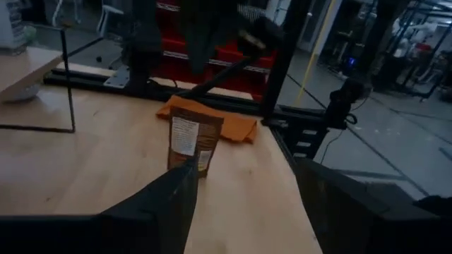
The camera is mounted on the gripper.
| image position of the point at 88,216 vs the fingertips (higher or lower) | Lower. |
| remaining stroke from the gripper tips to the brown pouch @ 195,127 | 222 millimeters. |
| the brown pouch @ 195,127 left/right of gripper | Left. |
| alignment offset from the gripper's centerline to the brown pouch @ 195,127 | 59 millimeters to the left / 58 millimeters down. |
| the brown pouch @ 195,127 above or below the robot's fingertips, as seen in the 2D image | Above. |
